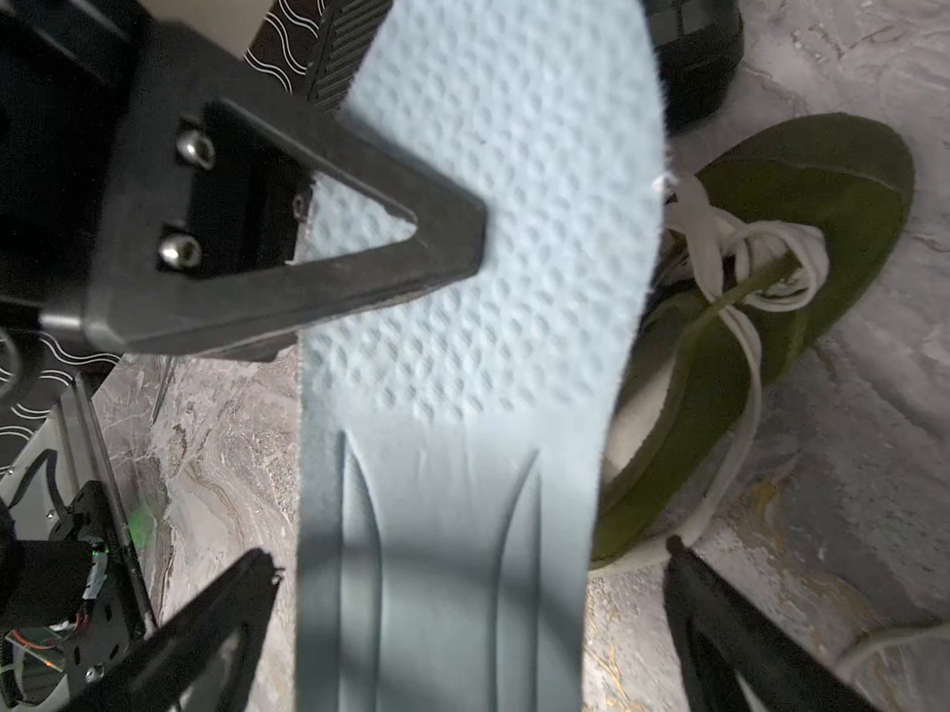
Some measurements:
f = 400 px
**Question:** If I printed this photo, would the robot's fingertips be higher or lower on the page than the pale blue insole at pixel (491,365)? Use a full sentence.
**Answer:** The robot's fingertips are lower in the photo.

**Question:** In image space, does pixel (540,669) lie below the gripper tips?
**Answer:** Yes.

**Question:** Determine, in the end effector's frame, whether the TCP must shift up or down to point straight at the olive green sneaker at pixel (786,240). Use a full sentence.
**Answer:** In the end effector's frame, pointing straight at the olive green sneaker at pixel (786,240) requires the gripper to move up.

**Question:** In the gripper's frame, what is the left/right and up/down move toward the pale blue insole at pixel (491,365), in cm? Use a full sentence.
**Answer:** To line the gripper up with the pale blue insole at pixel (491,365) in its own frame, it should move 0.4 cm to the right and 4.5 cm up.

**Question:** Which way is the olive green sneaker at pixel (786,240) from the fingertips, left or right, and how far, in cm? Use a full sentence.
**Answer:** I need to move sideways to line up with the olive green sneaker at pixel (786,240), and the move is 10.9 cm to the right.

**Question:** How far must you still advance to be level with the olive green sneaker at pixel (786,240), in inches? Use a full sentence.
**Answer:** Ignoring sideways offset, the olive green sneaker at pixel (786,240) is ahead of the fingertips along the tool axis by 3.1 in.

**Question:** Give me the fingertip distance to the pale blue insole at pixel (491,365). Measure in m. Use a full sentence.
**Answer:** The pale blue insole at pixel (491,365) sits 0.047 m from the gripper's fingertips.

